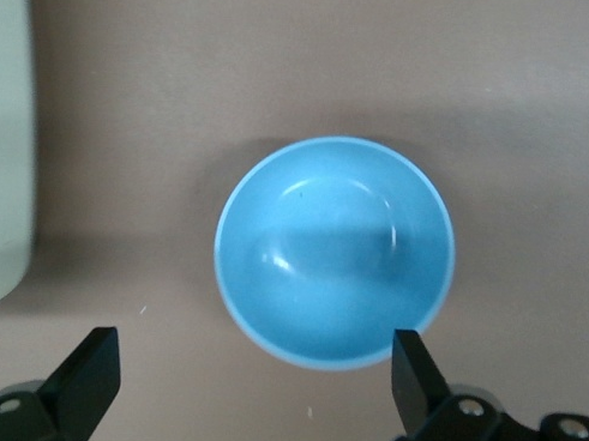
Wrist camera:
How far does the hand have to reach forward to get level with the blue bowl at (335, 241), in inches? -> Approximately 5.7 inches
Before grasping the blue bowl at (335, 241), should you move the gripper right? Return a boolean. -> True
